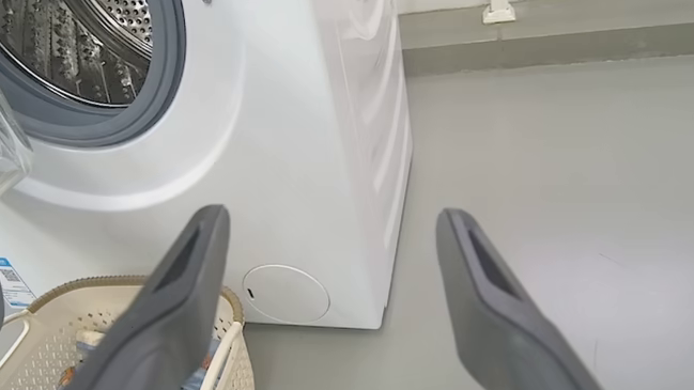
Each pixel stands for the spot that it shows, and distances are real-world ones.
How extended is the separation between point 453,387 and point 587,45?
766 mm

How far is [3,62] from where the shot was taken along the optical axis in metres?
0.53

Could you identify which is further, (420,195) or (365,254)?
(420,195)

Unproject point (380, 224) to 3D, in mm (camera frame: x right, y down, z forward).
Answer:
(36, 32, 616)

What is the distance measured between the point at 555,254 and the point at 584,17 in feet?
2.06

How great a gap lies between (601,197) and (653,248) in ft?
0.35

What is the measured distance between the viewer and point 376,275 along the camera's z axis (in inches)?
23.08

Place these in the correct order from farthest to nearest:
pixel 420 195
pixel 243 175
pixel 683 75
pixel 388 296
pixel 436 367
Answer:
1. pixel 683 75
2. pixel 420 195
3. pixel 388 296
4. pixel 436 367
5. pixel 243 175

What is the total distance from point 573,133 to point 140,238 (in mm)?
683

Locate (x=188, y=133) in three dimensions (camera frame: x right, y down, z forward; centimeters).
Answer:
(-15.5, -6.0, 50.6)

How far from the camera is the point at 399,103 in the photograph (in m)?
0.76

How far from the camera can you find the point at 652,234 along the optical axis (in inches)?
26.97

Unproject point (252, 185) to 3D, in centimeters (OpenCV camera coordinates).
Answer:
(-9.2, -1.0, 51.0)

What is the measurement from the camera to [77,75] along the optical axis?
541mm

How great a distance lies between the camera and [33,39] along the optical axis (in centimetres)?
53.3

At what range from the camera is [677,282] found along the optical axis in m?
0.62

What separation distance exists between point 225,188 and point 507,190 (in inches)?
17.66

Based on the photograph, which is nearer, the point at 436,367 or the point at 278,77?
the point at 278,77

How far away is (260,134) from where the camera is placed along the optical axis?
0.47m

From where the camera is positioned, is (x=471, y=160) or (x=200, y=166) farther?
(x=471, y=160)

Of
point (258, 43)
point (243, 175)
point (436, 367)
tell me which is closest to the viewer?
point (258, 43)

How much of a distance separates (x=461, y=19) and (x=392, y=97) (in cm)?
56.9

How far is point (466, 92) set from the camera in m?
1.06
